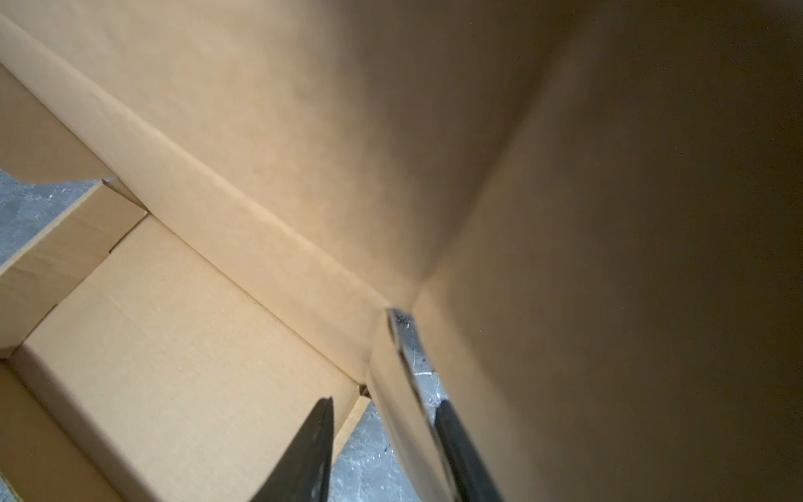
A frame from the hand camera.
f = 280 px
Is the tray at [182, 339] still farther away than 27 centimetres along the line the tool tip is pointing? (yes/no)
no

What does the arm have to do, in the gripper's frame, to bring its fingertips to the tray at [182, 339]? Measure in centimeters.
left by 16.2 centimetres, down by 7.5 centimetres, forward by 11.6 centimetres

